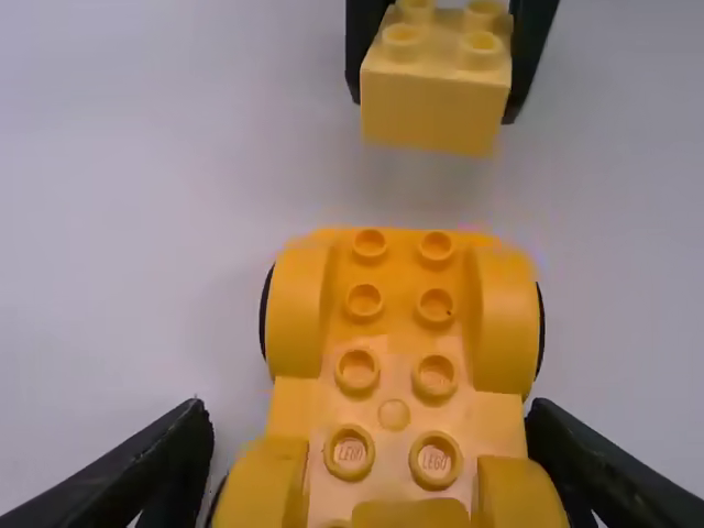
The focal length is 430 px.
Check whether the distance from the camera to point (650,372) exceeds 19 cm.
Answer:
no
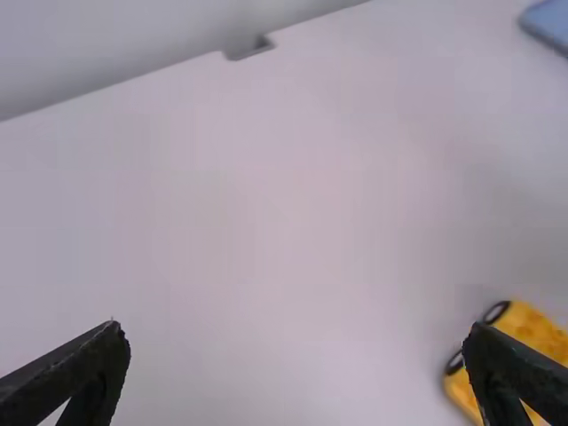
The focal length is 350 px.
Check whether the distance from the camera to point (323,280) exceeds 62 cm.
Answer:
no
